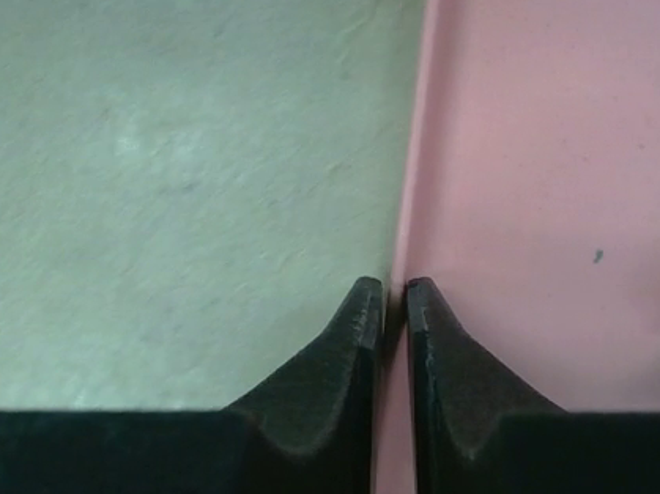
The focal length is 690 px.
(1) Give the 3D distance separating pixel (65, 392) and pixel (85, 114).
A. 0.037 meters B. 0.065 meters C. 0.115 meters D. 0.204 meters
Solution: B
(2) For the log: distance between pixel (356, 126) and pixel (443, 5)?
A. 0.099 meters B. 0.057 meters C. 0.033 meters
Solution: C
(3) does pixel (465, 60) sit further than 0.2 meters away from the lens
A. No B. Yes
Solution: A
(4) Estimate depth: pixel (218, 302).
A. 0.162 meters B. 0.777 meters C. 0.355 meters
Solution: A
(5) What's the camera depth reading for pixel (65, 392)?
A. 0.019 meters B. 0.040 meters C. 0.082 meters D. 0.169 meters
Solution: D
